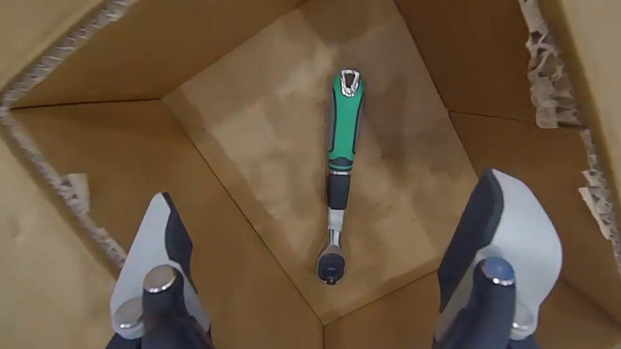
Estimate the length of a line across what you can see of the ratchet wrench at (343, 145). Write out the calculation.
Physical size ~ 20.0 cm
Edges: (331, 285), (350, 68)
Apparent size = sqrt((350 - 331)**2 + (285 - 68)**2) = 218 px
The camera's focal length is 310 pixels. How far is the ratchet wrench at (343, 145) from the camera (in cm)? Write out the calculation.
Distance = focal length * physical size / apparent size = 310 * 20.0 / 218 = 28.4 cm
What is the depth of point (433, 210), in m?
0.32
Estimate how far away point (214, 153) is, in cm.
29.8
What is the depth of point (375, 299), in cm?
33.6
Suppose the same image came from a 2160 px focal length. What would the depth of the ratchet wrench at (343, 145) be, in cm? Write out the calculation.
Distance = focal length * physical size / apparent size = 2160 * 20.0 / 218 = 198.2 cm
